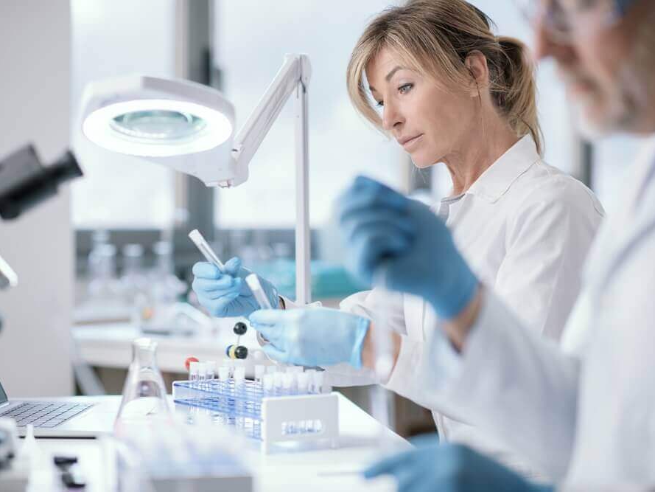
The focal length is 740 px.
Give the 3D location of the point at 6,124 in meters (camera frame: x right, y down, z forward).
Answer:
(-0.95, -0.36, 2.18)

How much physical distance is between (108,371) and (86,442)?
1.63m

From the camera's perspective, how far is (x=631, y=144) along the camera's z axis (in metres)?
5.12

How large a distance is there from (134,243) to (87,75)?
863 millimetres

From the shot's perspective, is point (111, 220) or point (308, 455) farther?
point (111, 220)

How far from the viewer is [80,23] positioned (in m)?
3.57

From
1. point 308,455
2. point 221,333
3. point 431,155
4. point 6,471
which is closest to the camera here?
point 6,471

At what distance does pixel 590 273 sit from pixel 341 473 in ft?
1.69

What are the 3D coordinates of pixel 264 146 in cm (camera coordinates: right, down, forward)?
(-37, -58, 430)

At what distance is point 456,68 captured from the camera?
173 centimetres

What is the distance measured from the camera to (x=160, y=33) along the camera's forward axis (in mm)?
3960

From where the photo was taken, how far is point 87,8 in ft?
11.9

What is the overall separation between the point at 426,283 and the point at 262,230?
3.42 metres

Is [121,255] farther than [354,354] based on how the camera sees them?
Yes

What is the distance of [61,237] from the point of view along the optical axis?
2327mm

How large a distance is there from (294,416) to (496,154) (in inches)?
35.3

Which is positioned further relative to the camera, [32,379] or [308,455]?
[32,379]

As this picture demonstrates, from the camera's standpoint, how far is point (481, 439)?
4.31 feet

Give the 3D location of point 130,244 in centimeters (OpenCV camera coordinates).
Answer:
(-101, -1, 378)

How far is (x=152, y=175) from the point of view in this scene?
3.88 meters

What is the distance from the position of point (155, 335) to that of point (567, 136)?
413 centimetres

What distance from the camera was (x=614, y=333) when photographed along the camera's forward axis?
83 cm

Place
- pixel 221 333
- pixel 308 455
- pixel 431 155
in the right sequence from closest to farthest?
pixel 308 455, pixel 431 155, pixel 221 333
